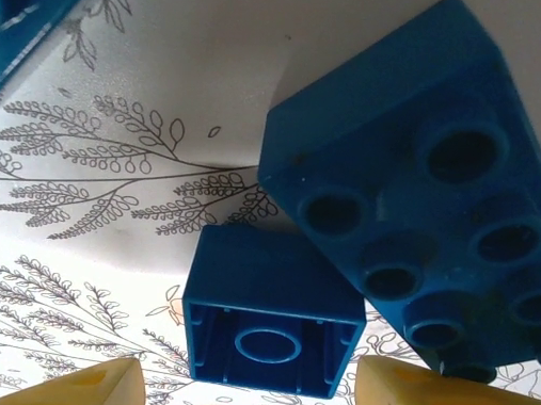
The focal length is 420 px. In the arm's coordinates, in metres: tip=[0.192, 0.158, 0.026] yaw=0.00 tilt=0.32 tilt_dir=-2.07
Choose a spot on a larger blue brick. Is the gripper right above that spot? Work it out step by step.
Larger blue brick: pixel (413, 227)
Spot straight below the gripper: (250, 374)
Offset right in the image ≈ 0.024 m
Offset up in the image ≈ 0.049 m
Image right, in the arm's axes = (cos(yaw), sin(yaw)) = (cos(0.00), sin(0.00)) = (1.000, 0.000)
Image up, in the arm's axes = (-sin(yaw), cos(yaw)) = (0.000, 1.000)
Move = offset right × image right + offset up × image up = 0.024 × (1.000, 0.000) + 0.049 × (0.000, 1.000) = (0.024, 0.049) m
New position = tip + move = (0.192, 0.158) + (0.024, 0.049) = (0.216, 0.207) m
Distance to move = √(0.024² + 0.049²) = 0.055 m
Lined up (within 0.02 m)? 0.055 ≥ 0.02, so no
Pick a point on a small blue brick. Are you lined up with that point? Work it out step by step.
Small blue brick: pixel (269, 318)
Spot straight below the gripper: (250, 374)
Offset right in the image ≈ 0.004 m
Offset up in the image ≈ 0.022 m
Image right, in the arm's axes = (cos(yaw), sin(yaw)) = (cos(0.00), sin(0.00)) = (1.000, 0.000)
Image up, in the arm's axes = (-sin(yaw), cos(yaw)) = (0.000, 1.000)
Move = offset right × image right + offset up × image up = 0.004 × (1.000, 0.000) + 0.022 × (0.000, 1.000) = (0.004, 0.022) m
New position = tip + move = (0.192, 0.158) + (0.004, 0.022) = (0.196, 0.180) m
Distance to move = √(0.004² + 0.022²) = 0.022 m
Lined up (within 0.02 m)? 0.022 ≥ 0.02, so no
